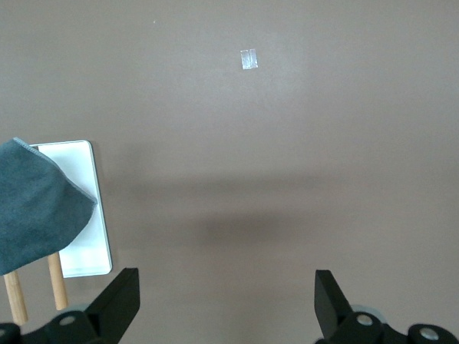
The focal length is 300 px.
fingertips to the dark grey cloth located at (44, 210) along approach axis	9.2 inches
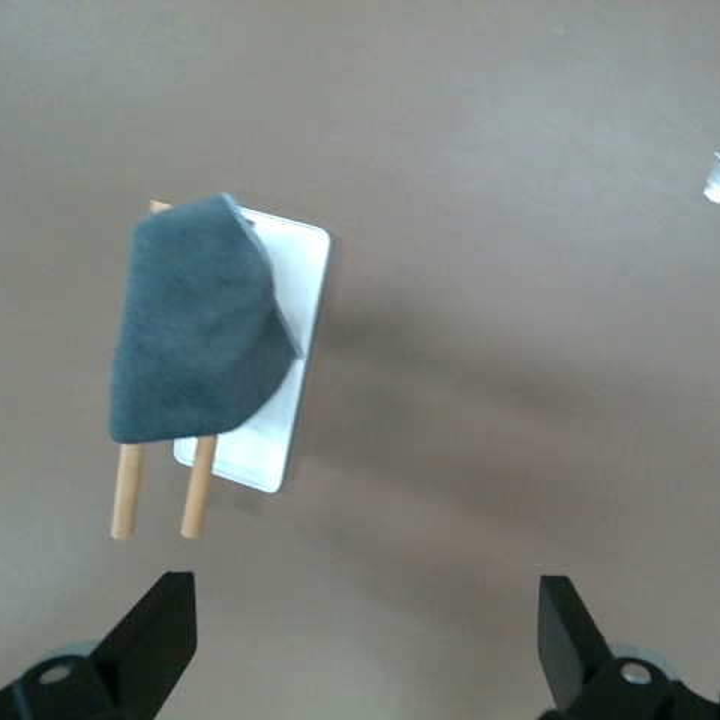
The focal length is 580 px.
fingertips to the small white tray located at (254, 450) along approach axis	13.9 inches
